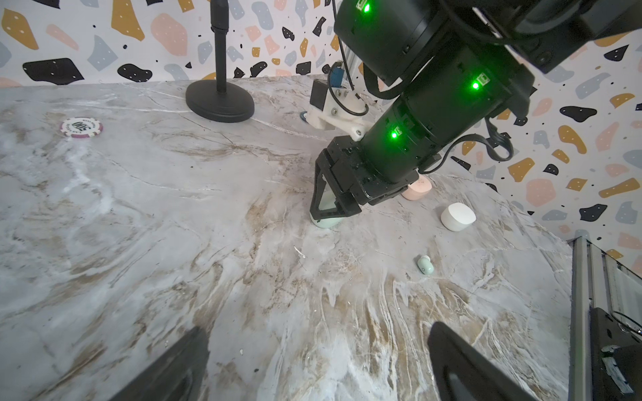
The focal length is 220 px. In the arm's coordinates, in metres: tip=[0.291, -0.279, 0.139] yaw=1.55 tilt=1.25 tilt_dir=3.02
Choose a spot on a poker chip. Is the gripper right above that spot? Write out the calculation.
Poker chip: pixel (77, 127)
Going straight down, the gripper lands at: (272, 391)
Offset right in the image ≈ -0.281 m
Offset up in the image ≈ 0.247 m
Image right, in the arm's axes = (cos(yaw), sin(yaw)) = (cos(1.55), sin(1.55)) = (0.021, 1.000)
Image up, in the arm's axes = (-sin(yaw), cos(yaw)) = (-1.000, 0.021)
Move = offset right × image right + offset up × image up = -0.281 × (0.021, 1.000) + 0.247 × (-1.000, 0.021) = (-0.253, -0.276) m
Goal = tip + move = (0.291, -0.279) + (-0.253, -0.276) = (0.038, -0.555) m
Distance to move = √((-0.253)² + (-0.276)²) = 0.374 m
Lined up (within 0.02 m)? 0.374 ≥ 0.02, so no
